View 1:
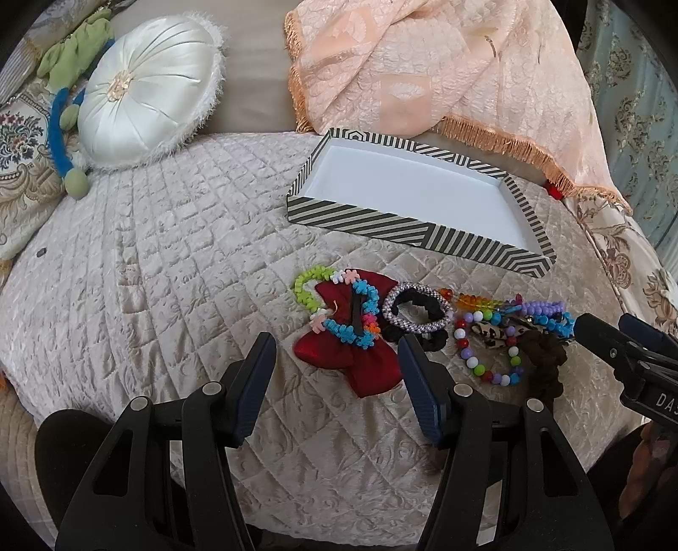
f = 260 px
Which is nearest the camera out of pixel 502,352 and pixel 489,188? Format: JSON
{"estimate": "pixel 502,352"}

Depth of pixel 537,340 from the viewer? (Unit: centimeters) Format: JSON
{"estimate_cm": 17.4}

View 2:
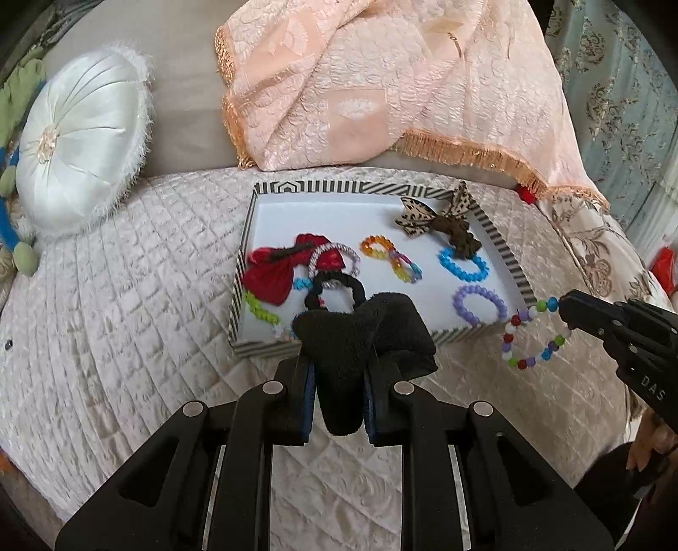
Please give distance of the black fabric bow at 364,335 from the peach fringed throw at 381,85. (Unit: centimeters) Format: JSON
{"estimate_cm": 42.1}

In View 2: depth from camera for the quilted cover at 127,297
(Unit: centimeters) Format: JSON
{"estimate_cm": 24.1}

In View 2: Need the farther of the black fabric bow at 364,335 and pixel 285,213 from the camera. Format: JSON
{"estimate": "pixel 285,213"}

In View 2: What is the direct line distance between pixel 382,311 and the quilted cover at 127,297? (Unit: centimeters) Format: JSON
{"estimate_cm": 30.0}

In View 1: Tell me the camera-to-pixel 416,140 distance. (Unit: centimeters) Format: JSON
{"estimate_cm": 47.6}

